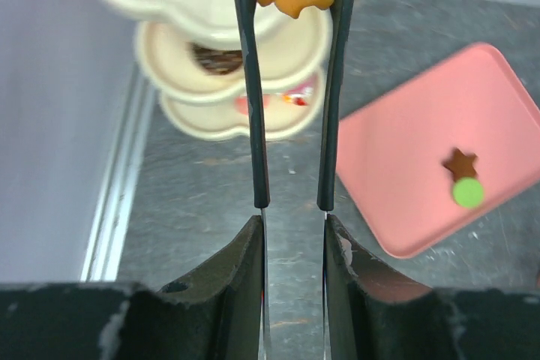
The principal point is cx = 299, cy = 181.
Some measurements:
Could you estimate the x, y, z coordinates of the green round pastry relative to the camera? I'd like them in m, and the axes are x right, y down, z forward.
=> 0.245, 0.010, 0.469
